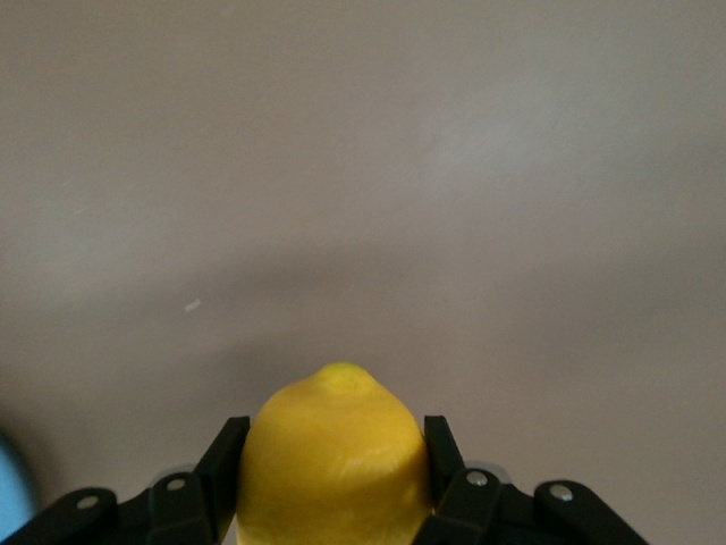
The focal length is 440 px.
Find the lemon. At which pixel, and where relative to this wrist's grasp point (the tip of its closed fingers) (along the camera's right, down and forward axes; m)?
(329, 454), offset (0.001, -0.011, -0.046)

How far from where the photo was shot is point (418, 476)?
126 millimetres

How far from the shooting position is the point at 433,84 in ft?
0.991

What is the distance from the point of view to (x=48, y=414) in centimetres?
34.3

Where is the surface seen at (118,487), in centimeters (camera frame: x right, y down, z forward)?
(-19.9, 17.2, 35.0)

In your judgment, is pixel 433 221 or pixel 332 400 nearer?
pixel 332 400

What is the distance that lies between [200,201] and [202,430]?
178mm

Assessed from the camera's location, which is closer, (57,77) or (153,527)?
(153,527)

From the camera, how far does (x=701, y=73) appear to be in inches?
11.66

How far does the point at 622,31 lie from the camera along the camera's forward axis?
11.56 inches

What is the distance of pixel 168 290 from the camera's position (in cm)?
32.8

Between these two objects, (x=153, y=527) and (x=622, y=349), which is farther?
(x=622, y=349)

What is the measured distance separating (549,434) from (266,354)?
0.226m

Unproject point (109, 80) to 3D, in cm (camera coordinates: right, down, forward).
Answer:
(-18.1, -13.7, 30.7)

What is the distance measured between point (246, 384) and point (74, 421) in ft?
0.470

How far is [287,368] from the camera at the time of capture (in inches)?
13.15

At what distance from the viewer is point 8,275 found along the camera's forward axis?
0.329 metres

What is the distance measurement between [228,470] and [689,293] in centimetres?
33.7
